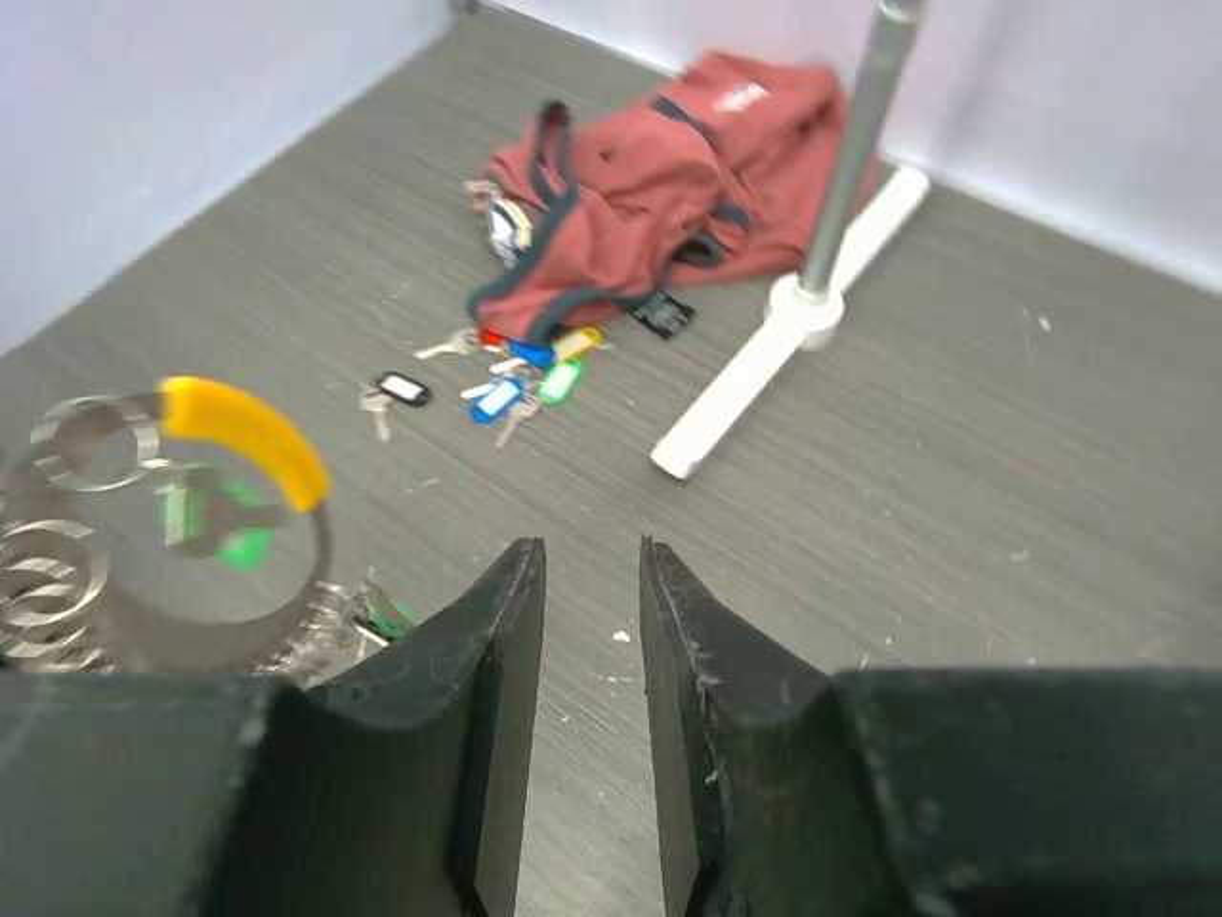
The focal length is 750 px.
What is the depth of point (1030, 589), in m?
0.49
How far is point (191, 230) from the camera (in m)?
0.71
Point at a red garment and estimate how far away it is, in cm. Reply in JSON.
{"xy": [694, 186], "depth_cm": 61.6}
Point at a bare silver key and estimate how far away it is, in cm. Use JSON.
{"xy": [527, 405], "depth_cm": 58.5}
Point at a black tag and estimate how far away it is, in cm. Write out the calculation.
Pixel: (663, 314)
Opposite edges: (645, 302), (683, 327)
Size in the image = sqrt((683 - 645)**2 + (327 - 302)**2) = 45 px
Real size ~ 3.9 cm
Distance from the camera = focal length * real size / size in the image = 750 * 3.9 / 45 = 65.0 cm
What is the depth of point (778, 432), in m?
0.56
